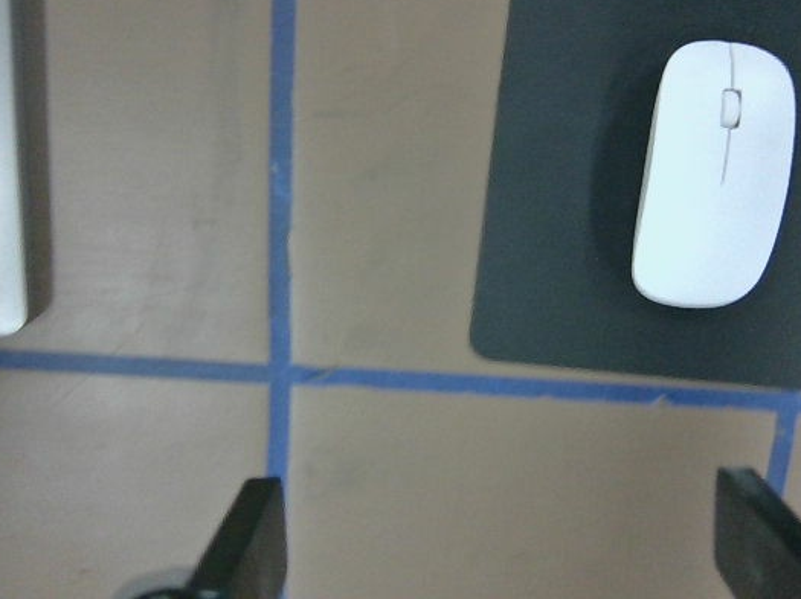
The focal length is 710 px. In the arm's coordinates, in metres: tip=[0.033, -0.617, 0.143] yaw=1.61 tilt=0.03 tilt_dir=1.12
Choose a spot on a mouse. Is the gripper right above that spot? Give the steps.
Mouse: at (722, 127)
Going straight down, the gripper lands at: (459, 316)
Error right in the image: about 0.105 m
Error up in the image: about 0.082 m
Image right, in the arm's axes = (cos(yaw), sin(yaw)) = (cos(1.61), sin(1.61)) = (-0.039, 0.999)
Image up, in the arm's axes = (-sin(yaw), cos(yaw)) = (-0.999, -0.039)
Move = error right * image right + error up * image up = 0.105 * (-0.039, 0.999) + 0.082 * (-0.999, -0.039) = (-0.086, 0.102) m
Target = tip + move = (0.033, -0.617) + (-0.086, 0.102) = (-0.053, -0.515) m
Distance to move = sqrt((-0.086)^2 + 0.102^2) = 0.133 m
Lined up (within 0.02 m)? 0.133 >= 0.02, so no
